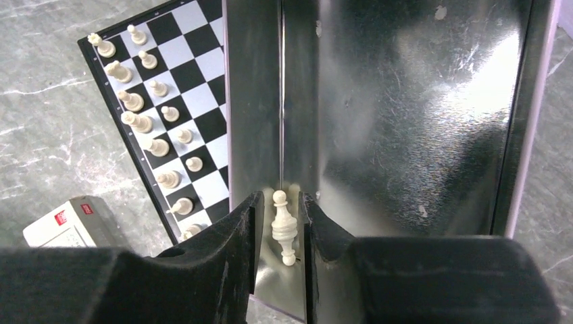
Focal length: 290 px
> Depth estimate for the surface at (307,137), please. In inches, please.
Approximately 6.8 in.
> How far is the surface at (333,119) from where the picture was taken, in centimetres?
16.4 cm or so.
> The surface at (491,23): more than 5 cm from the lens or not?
Yes.
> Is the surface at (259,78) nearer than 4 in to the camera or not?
No.
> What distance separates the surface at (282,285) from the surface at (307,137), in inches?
Around 3.4 in, point to point.
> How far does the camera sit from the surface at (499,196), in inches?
Around 4.8 in.
